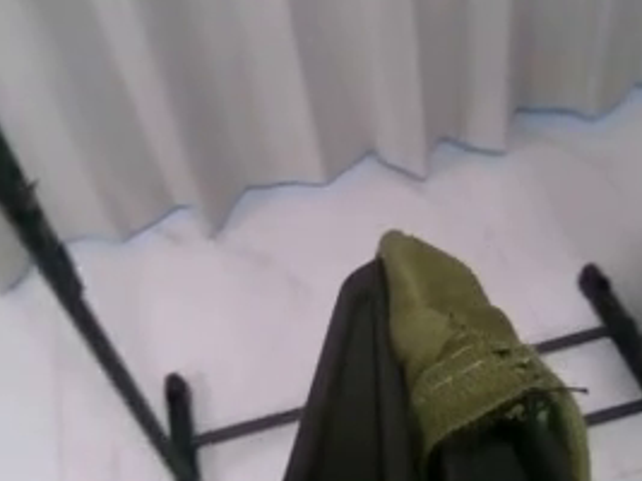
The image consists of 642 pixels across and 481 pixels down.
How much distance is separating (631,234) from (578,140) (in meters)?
0.270

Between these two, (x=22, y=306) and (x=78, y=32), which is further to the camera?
(x=22, y=306)

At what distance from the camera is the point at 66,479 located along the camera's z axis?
1192 mm

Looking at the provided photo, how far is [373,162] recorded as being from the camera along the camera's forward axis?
160.5 cm

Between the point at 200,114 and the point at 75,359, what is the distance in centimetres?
48.2

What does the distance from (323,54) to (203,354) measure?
0.562m

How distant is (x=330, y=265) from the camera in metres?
1.431

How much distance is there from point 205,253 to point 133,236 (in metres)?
0.162

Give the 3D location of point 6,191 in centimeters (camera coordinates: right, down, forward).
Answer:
(-27.3, -4.1, 68.9)

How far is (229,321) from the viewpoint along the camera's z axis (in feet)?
4.516

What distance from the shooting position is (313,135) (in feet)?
4.852

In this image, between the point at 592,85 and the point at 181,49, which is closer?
the point at 181,49

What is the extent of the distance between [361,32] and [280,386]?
62.5 cm

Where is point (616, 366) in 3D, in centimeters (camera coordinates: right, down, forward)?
(46.3, 19.9, 119.8)

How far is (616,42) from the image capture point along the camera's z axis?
1.494 meters

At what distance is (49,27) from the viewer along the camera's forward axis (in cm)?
124.6

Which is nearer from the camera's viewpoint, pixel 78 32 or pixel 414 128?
pixel 78 32

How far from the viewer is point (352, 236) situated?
147.5cm

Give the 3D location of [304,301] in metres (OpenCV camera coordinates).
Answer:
(-0.027, 0.112, 1.384)

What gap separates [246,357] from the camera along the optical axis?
4.321ft

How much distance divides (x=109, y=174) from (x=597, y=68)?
94.1cm
